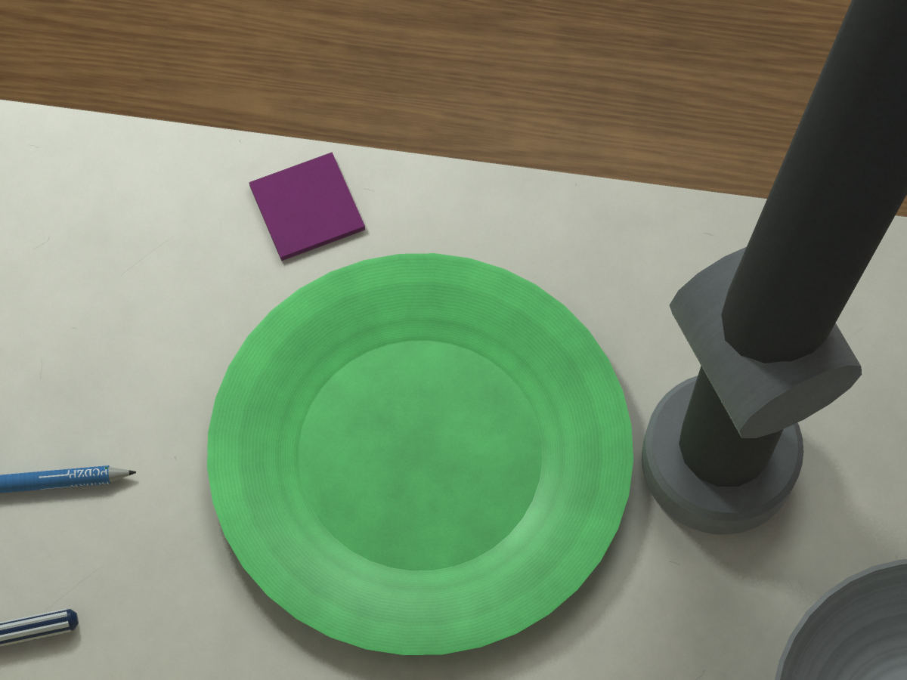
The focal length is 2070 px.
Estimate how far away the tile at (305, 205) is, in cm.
135.7
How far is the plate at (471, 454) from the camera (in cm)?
127.3
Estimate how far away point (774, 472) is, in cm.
125.2
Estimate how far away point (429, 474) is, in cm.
128.3
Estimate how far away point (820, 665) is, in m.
1.225
